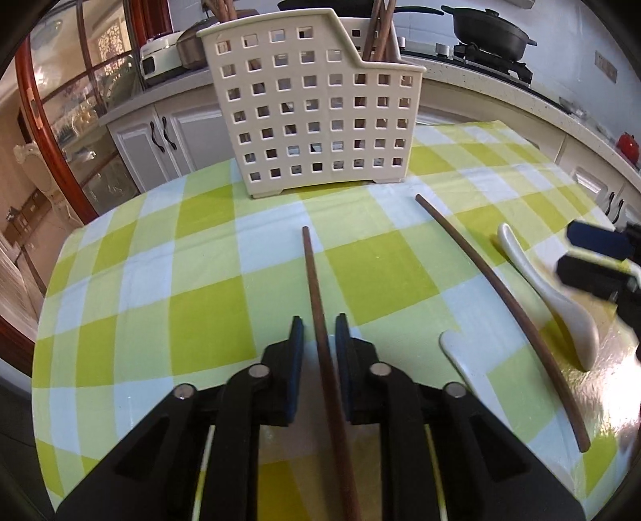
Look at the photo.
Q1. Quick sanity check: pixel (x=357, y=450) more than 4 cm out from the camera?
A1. Yes

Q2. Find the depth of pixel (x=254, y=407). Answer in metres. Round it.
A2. About 0.07 m

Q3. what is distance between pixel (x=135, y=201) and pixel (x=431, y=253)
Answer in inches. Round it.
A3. About 13 in

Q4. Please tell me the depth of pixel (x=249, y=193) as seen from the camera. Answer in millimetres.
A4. About 199 mm

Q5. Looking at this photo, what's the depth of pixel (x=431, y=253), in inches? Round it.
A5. About 6 in

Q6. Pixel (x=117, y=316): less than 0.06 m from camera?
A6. No

